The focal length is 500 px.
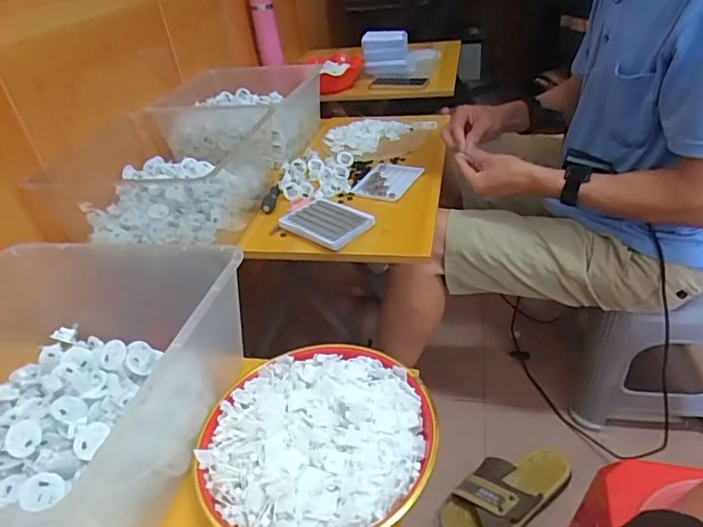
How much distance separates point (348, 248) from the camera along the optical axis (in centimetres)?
74.4

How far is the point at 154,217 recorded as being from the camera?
830 mm

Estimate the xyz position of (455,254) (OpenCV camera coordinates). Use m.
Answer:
(0.174, -0.015, 0.826)

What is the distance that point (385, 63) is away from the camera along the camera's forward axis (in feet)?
4.377

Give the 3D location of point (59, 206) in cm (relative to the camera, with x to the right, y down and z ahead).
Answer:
(-43.0, -8.5, 75.5)

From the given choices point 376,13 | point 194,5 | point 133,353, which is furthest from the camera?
point 376,13

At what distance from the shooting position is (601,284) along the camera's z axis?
766mm

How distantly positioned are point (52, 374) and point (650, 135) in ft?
2.659

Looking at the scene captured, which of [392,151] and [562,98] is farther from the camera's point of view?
[392,151]

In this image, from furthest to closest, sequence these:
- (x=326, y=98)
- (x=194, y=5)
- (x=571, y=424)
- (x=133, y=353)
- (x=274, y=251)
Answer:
(x=326, y=98) → (x=194, y=5) → (x=571, y=424) → (x=274, y=251) → (x=133, y=353)

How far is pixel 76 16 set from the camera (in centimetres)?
77.6

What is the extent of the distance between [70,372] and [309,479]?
1.029ft

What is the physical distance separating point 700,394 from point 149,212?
3.381 feet

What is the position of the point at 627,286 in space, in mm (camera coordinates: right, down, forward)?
(425, 35, 751)

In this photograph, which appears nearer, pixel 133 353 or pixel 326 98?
pixel 133 353

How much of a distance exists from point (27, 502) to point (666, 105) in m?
0.797

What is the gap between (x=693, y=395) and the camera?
90.8 cm

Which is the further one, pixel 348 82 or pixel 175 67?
pixel 348 82

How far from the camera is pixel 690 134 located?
58.1 centimetres

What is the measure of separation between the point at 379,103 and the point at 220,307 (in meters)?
0.909

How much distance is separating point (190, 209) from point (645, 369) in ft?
2.812

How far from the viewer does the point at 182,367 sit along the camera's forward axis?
55.5cm

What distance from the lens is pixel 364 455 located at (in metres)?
0.449
